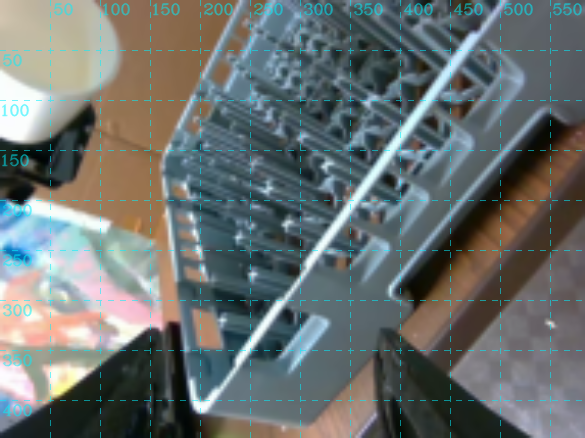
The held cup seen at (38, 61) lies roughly 20.4 cm from the fingertips.
